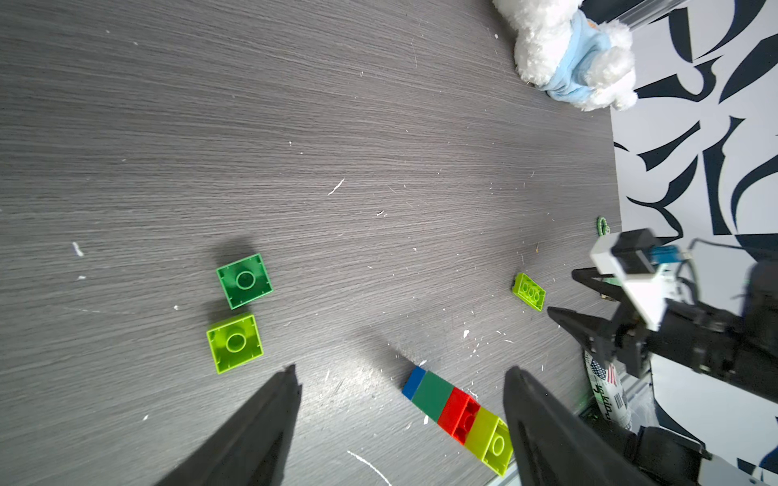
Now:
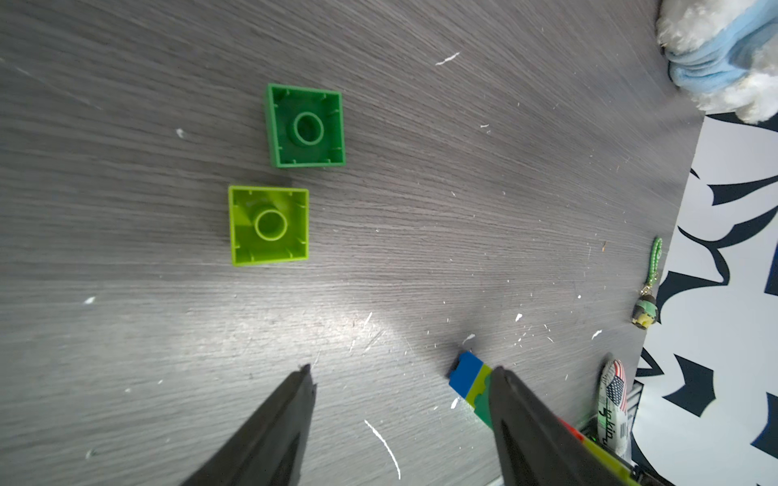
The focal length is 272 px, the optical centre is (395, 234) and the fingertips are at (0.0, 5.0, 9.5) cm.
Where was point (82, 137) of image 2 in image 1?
[128, 331]
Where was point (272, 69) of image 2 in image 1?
[220, 250]
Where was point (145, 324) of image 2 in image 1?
[178, 423]
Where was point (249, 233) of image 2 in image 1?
[224, 351]
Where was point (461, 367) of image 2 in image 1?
[422, 389]
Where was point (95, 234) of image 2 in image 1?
[142, 380]
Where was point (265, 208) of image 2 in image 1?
[230, 333]
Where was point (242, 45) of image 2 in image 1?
[200, 246]
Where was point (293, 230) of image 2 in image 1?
[250, 340]
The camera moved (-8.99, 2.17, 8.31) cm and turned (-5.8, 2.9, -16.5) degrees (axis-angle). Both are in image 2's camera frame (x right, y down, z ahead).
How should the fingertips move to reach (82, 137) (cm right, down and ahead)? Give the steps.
Same point in image 1: (128, 331)
Lens distortion: small, but non-square pixels can throw off triangulation
Depth ≈ 10.1 cm
Right of the camera ≈ -11.7 cm
Down from the camera ≈ -3.3 cm
Offset = (right, down, depth) − fingertips = (-11.7, -3.3, 10.1) − (0.0, 5.0, 9.5) = (-11.7, -8.3, 0.6) cm
Would the fingertips close on that exact spot? no
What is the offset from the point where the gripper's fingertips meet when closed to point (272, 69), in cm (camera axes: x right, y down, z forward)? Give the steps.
Same point in image 1: (220, 250)
Lens distortion: small, but non-square pixels can throw off triangulation
Depth ≈ 13.0 cm
Right of the camera ≈ -5.9 cm
Down from the camera ≈ -7.4 cm
Offset = (right, down, depth) − fingertips = (-5.9, -7.4, 13.0) − (0.0, 5.0, 9.5) = (-5.9, -12.4, 3.5) cm
Would the fingertips close on that exact spot? no
